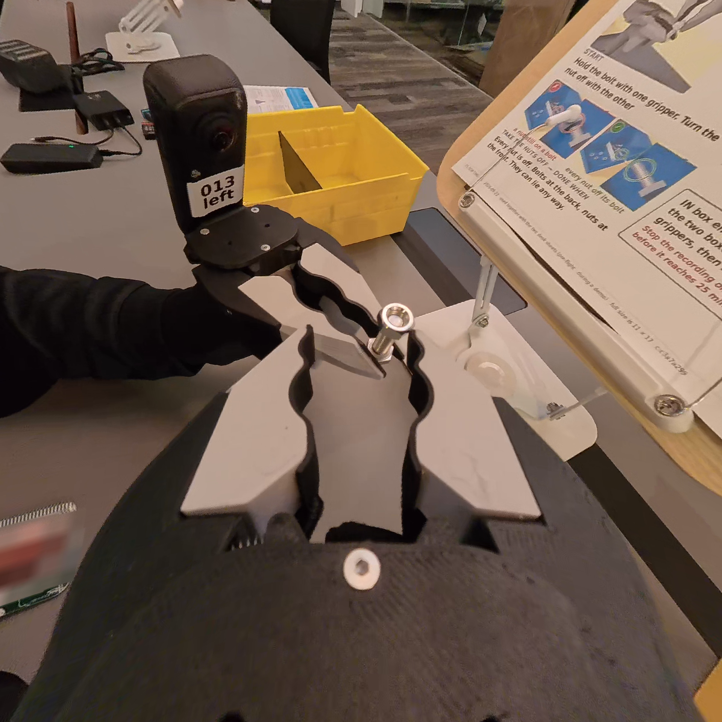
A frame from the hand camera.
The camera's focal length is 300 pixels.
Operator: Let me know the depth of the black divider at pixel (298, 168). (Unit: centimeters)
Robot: The black divider at pixel (298, 168) sits about 45.4 cm away.
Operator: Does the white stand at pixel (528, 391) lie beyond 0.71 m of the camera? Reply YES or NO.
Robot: NO.
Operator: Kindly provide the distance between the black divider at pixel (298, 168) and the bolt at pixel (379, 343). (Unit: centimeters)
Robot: Looks like 41.5 cm.
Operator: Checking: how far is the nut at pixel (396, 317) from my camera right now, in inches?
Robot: Somewhere near 5.9 in.
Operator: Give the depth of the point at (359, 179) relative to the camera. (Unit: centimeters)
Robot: I'd estimate 56.7 cm.
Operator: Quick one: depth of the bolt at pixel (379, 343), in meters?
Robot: Roughly 0.166 m.
